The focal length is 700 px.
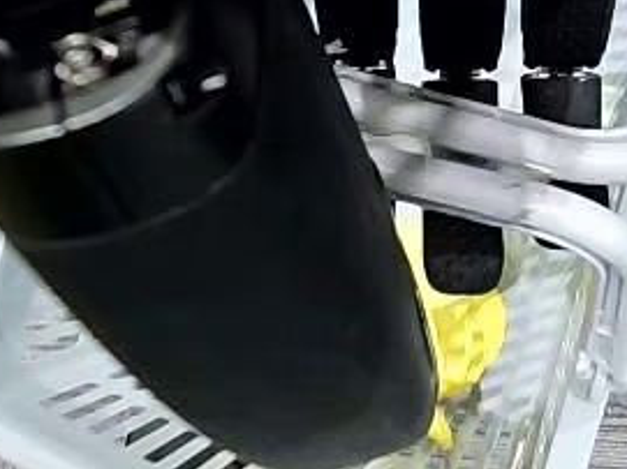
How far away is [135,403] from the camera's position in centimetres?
38.5

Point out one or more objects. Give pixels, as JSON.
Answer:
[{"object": "pale yellow cabbage", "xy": [456, 329]}]

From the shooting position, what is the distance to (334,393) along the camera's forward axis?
0.091 metres

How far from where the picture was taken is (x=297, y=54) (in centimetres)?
6.3

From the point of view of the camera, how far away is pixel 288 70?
62 mm

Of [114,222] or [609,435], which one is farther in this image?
[609,435]

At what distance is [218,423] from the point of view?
0.096 meters

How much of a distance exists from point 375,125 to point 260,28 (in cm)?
3.9

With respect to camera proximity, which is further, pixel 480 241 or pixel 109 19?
pixel 480 241

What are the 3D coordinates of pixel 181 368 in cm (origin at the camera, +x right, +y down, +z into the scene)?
(-1.4, 1.4, 8.1)

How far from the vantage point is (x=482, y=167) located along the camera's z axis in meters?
0.101

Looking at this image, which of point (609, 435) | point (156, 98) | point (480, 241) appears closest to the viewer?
point (156, 98)

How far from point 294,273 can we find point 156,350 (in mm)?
17

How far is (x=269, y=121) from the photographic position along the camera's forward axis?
0.202ft

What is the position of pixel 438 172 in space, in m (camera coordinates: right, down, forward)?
(0.018, -0.009, 0.099)

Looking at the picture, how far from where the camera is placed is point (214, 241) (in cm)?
6.5
